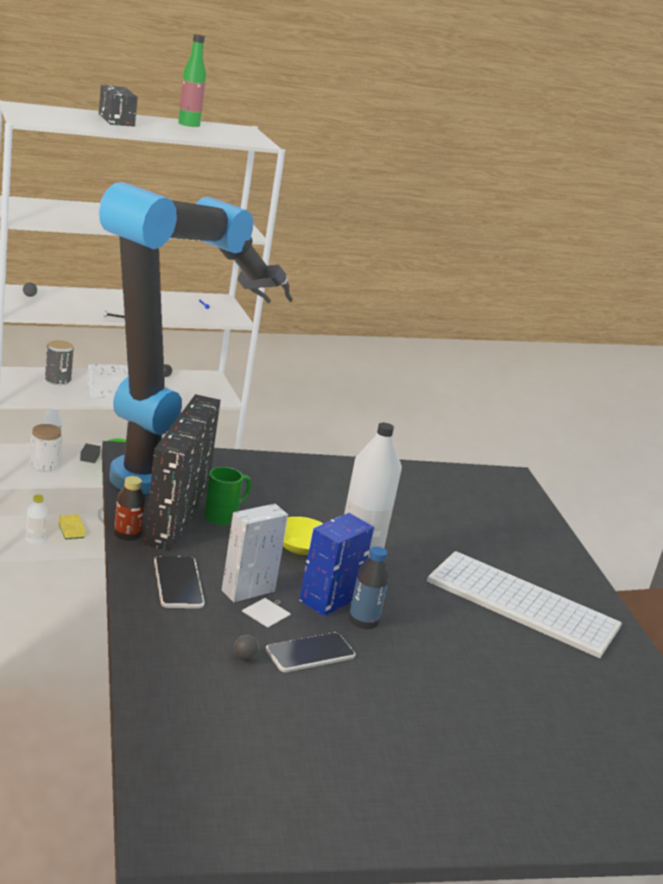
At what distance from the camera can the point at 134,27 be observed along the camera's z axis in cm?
449.5

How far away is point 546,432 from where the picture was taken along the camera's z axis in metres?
4.819

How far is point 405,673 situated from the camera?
1.965m

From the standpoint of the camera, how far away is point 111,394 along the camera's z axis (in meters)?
3.222

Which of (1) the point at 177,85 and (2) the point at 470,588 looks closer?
(2) the point at 470,588

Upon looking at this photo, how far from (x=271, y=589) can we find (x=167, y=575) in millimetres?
193

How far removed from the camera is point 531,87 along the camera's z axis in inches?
204.03

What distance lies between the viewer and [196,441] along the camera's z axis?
218.6 cm

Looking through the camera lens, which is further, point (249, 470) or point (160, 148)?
point (160, 148)

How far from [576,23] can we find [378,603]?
387.7cm

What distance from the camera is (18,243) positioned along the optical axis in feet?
15.542

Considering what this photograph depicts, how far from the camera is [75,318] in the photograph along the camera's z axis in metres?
3.040

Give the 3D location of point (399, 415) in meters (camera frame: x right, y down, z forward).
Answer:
(0.279, -0.108, 4.721)

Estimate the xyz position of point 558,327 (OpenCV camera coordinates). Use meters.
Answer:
(1.156, -0.583, 5.853)

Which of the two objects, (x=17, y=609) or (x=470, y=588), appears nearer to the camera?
(x=470, y=588)

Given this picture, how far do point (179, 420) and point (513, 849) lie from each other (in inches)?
40.07

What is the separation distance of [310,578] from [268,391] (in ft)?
8.820
